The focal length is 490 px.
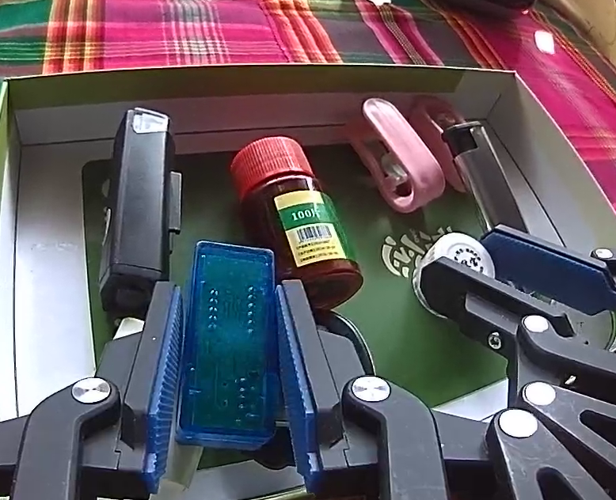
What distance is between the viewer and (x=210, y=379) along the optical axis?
0.11 m

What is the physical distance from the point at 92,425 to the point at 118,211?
0.252 feet

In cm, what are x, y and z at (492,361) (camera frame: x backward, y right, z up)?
(-17.5, 7.1, -4.4)

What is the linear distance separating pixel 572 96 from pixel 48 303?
14.34 inches

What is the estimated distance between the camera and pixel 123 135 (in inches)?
5.87

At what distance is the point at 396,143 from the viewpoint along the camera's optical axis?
0.19m

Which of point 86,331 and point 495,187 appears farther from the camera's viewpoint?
point 495,187

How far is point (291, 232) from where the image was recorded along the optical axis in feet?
0.47

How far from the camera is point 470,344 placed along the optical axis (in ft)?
0.58

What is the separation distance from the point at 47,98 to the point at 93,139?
0.088ft

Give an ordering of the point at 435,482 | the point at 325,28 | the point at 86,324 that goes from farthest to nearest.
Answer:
the point at 325,28 > the point at 86,324 > the point at 435,482

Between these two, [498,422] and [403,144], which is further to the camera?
[403,144]

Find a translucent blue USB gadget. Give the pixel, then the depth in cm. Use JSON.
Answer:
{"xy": [230, 346], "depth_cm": 11.8}

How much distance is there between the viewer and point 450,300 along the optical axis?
0.15m

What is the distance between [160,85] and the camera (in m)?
0.17

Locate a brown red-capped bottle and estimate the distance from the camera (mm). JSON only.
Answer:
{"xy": [301, 219], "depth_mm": 146}

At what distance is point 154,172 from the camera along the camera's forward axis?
0.15m

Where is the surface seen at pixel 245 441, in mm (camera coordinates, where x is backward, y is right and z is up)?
(-111, -13, -47)

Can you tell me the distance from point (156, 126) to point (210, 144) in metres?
0.04

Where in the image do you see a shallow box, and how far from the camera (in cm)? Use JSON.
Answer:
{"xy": [0, 187], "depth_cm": 13.1}
